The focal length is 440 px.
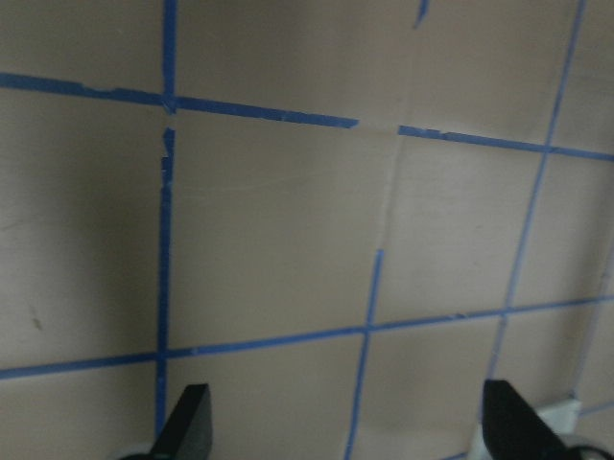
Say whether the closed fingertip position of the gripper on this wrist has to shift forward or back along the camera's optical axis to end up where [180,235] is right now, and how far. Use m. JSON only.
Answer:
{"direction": "forward", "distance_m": 0.245}

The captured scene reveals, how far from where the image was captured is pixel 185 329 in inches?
17.18

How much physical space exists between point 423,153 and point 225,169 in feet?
0.721

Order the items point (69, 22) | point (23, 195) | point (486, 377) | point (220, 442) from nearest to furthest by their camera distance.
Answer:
1. point (69, 22)
2. point (23, 195)
3. point (220, 442)
4. point (486, 377)

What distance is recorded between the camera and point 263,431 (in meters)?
0.517

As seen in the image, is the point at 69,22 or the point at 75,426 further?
the point at 75,426

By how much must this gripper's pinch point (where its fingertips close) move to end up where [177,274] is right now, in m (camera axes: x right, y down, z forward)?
(-0.136, -0.018, 0.255)

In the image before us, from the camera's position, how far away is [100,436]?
0.434 metres

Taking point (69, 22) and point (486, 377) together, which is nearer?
point (69, 22)

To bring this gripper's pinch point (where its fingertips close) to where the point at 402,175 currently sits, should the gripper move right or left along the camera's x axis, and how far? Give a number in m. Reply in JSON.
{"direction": "right", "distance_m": 0.089}

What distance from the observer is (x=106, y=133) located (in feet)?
1.165

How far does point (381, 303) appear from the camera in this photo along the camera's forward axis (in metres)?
0.529

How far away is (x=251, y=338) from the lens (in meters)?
0.471

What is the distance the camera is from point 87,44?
33.1 cm

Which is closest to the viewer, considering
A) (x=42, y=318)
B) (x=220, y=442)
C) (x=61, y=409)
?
(x=42, y=318)

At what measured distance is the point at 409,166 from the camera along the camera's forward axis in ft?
1.592

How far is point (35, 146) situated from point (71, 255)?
92mm

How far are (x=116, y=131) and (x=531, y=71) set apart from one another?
45.7 centimetres

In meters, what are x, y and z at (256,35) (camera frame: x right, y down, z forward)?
(-0.045, -0.167, 0.379)

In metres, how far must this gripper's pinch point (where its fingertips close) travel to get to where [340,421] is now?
0.442

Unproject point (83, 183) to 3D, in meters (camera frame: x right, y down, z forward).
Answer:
(-0.182, -0.039, 0.360)

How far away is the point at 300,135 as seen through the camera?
1.387ft

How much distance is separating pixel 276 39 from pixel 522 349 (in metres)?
0.572

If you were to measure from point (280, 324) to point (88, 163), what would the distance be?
246mm

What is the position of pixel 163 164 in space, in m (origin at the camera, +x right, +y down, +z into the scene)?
(-0.125, -0.058, 0.380)

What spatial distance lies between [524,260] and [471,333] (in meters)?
0.125

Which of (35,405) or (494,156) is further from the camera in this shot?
(494,156)
